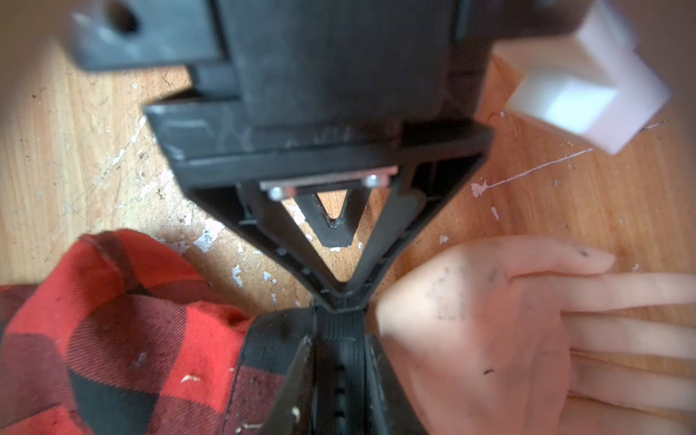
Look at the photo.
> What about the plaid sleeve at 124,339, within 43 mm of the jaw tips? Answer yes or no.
No
